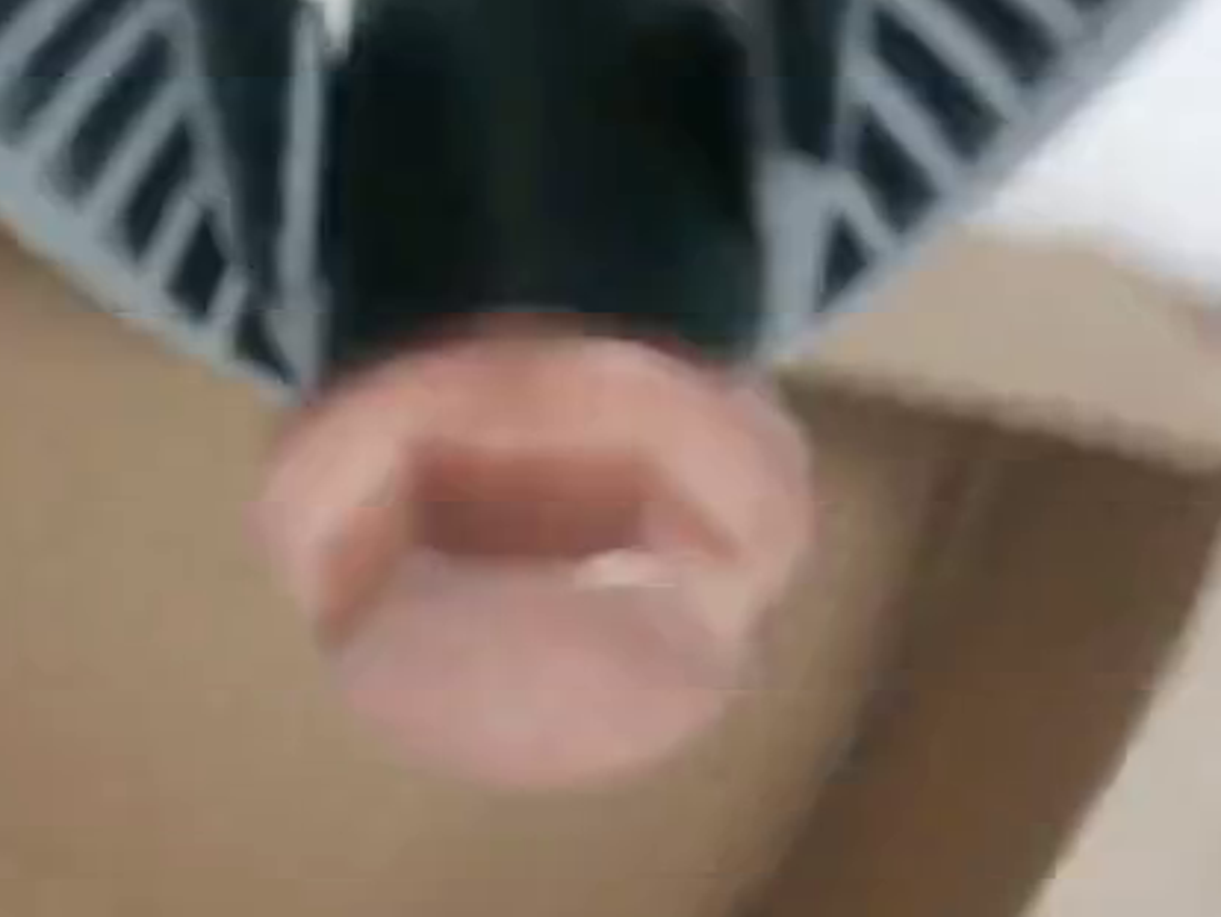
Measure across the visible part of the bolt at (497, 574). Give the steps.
Physical size: about 4.1 cm
Opposite edges: (334, 663), (788, 418)
Apparent size = sqrt((788 - 334)^2 + (663 - 418)^2) = 516 px
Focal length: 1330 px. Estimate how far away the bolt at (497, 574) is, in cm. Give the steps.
Depth = focal length * physical size / apparent size = 1330 * 4.1 / 516 = 10.6 cm
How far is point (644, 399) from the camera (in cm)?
10.1
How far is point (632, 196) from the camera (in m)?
0.109
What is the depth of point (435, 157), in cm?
11.3
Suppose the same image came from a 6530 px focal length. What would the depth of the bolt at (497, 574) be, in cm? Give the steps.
Depth = focal length * physical size / apparent size = 6530 * 4.1 / 516 = 51.9 cm
